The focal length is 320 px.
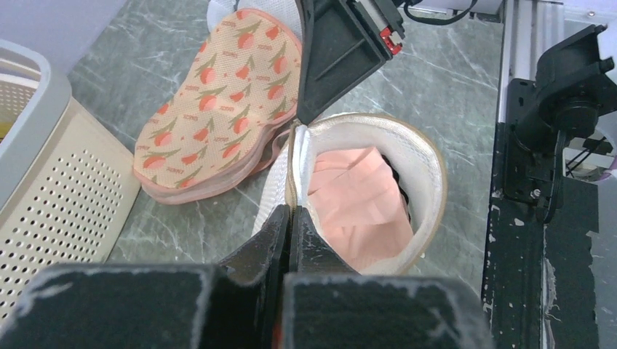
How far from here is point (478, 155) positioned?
1.412ft

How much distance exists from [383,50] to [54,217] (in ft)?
1.123

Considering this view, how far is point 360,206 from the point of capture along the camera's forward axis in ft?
0.936

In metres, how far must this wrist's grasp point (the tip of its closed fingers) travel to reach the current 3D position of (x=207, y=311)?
0.116

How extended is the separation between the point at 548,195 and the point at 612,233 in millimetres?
80

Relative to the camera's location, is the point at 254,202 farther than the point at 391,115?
No

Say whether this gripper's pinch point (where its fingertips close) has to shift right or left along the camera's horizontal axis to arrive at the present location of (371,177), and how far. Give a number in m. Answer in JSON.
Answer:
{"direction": "right", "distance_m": 0.063}

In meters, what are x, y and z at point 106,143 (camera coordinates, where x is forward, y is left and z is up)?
(0.362, 0.234, 0.038)

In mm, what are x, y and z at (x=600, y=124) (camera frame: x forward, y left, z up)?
(434, -410, 73)

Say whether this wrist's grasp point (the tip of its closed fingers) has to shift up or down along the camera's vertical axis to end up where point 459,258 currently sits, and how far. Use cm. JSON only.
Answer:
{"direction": "down", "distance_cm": 8.1}

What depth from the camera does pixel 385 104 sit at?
47.6 cm

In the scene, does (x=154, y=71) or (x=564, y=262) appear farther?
(x=154, y=71)

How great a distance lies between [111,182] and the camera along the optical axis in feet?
1.230

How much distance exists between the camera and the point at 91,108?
512 mm

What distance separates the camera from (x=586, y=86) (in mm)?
300

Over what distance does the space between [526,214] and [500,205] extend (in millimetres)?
31

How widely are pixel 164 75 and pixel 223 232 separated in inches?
12.05

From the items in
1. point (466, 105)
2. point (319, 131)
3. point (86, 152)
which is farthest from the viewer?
point (466, 105)

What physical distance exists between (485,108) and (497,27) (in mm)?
176

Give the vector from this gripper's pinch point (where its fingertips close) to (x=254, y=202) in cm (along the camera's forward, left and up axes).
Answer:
(27.5, 6.6, -1.8)

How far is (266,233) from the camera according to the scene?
0.106 meters

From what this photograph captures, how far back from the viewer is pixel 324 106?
0.841 feet

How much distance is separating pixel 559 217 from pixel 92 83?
0.730 meters

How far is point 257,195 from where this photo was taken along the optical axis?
16.86 inches

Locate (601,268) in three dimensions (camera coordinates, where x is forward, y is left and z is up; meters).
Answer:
(0.357, -0.337, -0.106)

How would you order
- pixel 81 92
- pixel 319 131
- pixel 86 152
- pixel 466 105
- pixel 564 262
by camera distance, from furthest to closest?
1. pixel 81 92
2. pixel 466 105
3. pixel 564 262
4. pixel 86 152
5. pixel 319 131

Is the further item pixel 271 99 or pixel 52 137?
pixel 271 99
